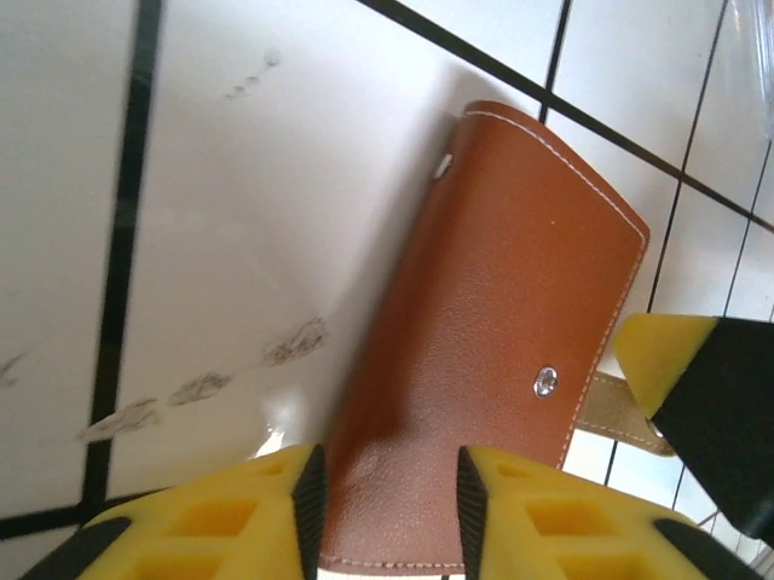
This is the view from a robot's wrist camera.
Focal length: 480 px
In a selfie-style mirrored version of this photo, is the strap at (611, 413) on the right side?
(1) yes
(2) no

2

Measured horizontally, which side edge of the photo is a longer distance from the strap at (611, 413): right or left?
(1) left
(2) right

1

